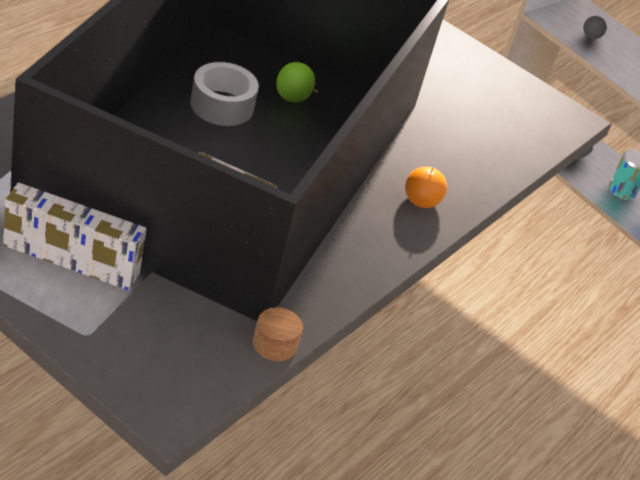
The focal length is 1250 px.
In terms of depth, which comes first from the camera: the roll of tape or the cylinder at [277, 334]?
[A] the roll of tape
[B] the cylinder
[B] the cylinder
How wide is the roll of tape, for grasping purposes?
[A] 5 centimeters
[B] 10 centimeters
[B] 10 centimeters
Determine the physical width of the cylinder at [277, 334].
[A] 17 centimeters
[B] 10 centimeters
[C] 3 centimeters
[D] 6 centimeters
[D] 6 centimeters
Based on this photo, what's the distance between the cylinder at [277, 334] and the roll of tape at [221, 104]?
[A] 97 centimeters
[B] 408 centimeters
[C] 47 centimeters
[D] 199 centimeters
[C] 47 centimeters
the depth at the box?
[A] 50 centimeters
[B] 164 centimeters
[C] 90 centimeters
[B] 164 centimeters
